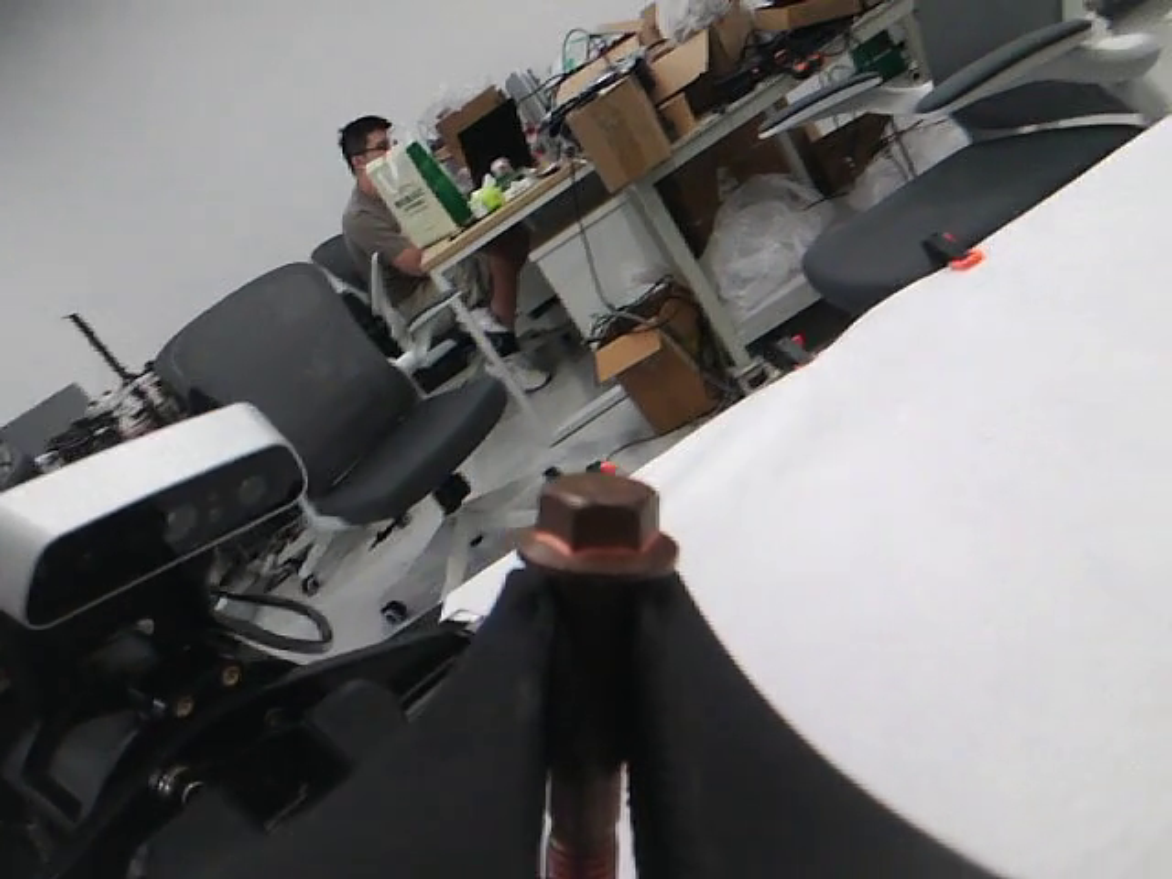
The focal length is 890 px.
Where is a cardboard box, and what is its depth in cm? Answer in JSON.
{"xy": [619, 136], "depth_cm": 190.9}
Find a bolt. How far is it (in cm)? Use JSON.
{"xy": [596, 530], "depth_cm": 10.1}
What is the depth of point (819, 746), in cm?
33.2
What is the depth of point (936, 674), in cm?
32.9
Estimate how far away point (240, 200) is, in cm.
343.3
